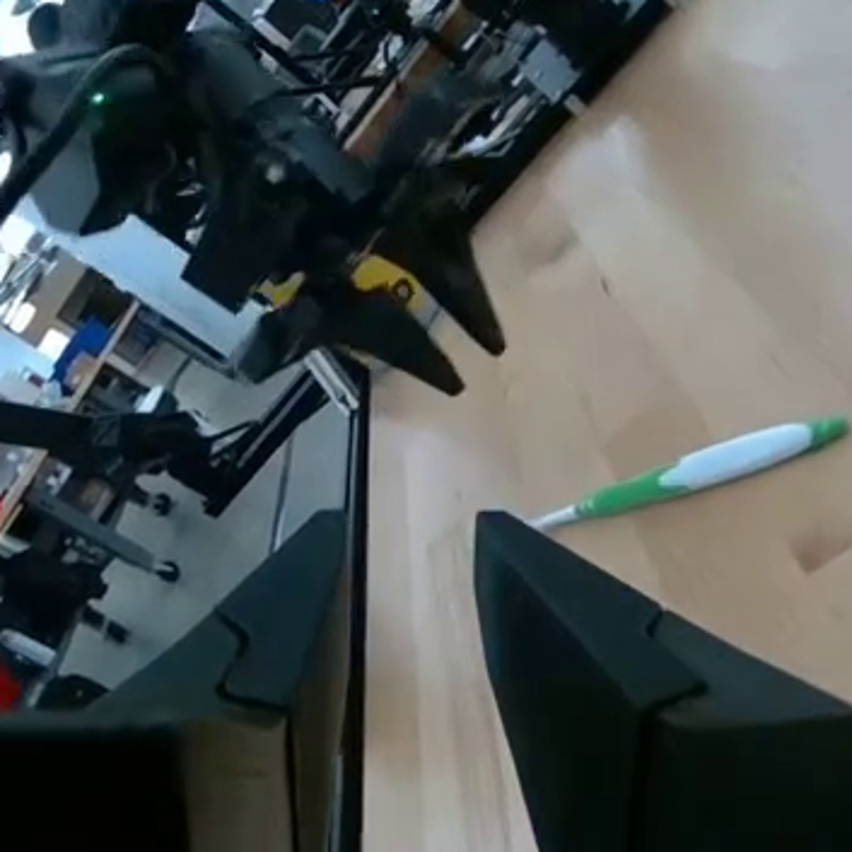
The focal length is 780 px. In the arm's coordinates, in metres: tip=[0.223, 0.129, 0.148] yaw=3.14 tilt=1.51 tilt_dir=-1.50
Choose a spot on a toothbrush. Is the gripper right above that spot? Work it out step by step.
Toothbrush: pixel (705, 474)
Spot straight below the gripper: right of the picture
Offset right in the picture: about 0.004 m
Offset up in the picture: about 0.176 m
Picture right, in the arm's axes = (cos(yaw), sin(yaw)) = (cos(3.14), sin(3.14)) = (-1.000, 0.002)
Picture up, in the arm's axes = (-sin(yaw), cos(yaw)) = (-0.002, -1.000)
Move = offset right * picture right + offset up * picture up = 0.004 * (-1.000, 0.002) + 0.176 * (-0.002, -1.000) = (-0.004, -0.176) m
New position = tip + move = (0.223, 0.129) + (-0.004, -0.176) = (0.219, -0.047) m
Length of the move = sqrt((-0.004)^2 + (-0.176)^2) = 0.176 m
Lined up (within 0.02 m)? 0.176 >= 0.02, so no
